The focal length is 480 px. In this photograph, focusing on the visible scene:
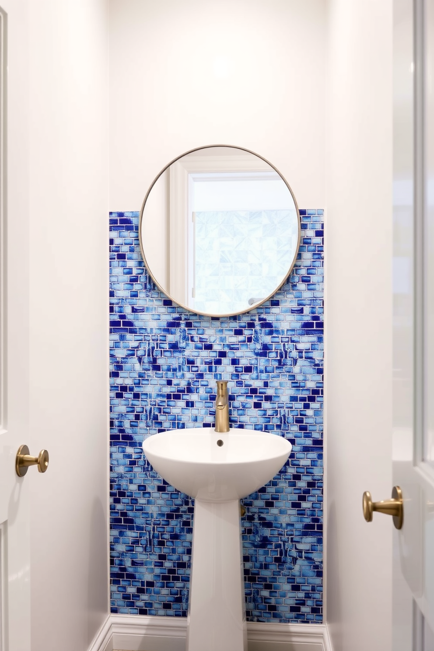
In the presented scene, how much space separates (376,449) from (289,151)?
1.24 meters

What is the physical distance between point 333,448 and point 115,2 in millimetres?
1915

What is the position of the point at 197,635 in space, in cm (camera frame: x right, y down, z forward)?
(-6, 100, 154)

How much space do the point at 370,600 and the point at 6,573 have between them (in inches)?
30.7

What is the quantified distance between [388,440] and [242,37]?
5.40 feet

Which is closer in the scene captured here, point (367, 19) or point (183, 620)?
point (367, 19)

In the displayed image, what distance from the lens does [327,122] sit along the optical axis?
1812 mm

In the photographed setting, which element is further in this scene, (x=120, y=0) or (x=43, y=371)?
(x=120, y=0)

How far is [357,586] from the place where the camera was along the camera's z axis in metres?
1.24

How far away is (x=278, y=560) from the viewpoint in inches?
72.4

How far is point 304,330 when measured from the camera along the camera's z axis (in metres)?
1.84

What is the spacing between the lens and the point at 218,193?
73.1 inches

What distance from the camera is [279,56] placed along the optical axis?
1854 millimetres

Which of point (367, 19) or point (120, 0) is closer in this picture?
point (367, 19)

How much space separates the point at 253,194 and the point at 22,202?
108 cm

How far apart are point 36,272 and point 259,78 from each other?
3.96 ft

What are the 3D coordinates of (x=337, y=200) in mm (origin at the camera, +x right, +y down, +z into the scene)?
(399, -417, 1588)

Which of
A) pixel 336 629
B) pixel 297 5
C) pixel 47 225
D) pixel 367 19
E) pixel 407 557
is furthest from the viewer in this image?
pixel 297 5

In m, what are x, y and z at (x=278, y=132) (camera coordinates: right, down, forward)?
(0.24, -0.75, 1.86)

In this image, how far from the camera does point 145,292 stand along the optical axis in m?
1.89

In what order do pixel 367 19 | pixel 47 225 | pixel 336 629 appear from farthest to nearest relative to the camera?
pixel 336 629
pixel 47 225
pixel 367 19

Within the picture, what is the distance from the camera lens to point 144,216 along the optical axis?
1.88 metres

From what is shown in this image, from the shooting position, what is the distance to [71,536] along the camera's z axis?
1489mm
